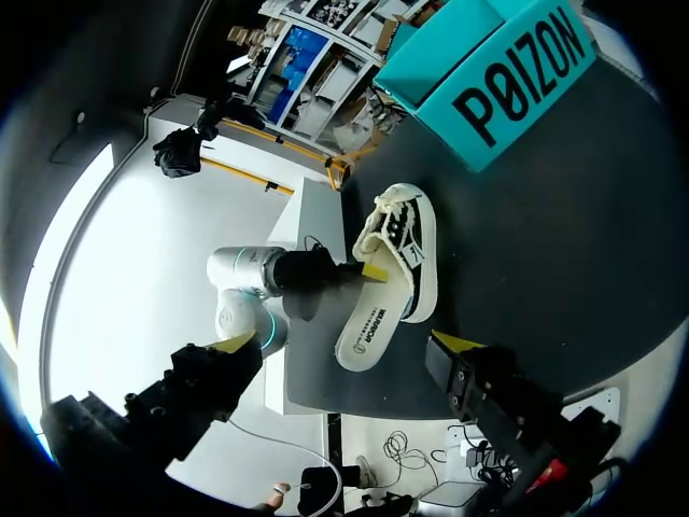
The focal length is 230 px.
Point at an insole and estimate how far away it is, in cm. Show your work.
Position in the image: (379, 311)
Edge pixels: (357, 303), (398, 320)
Size in pixels = sqrt((398 - 357)**2 + (320 - 303)**2) = 44 px
True size ~ 6.3 cm
Distance from the camera = focal length * true size / size in pixels = 230 * 6.3 / 44 = 32.9 cm
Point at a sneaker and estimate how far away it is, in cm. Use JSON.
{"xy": [401, 223], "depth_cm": 33.9}
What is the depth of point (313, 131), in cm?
226.4
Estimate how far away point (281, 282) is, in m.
0.374
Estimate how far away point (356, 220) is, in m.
0.611
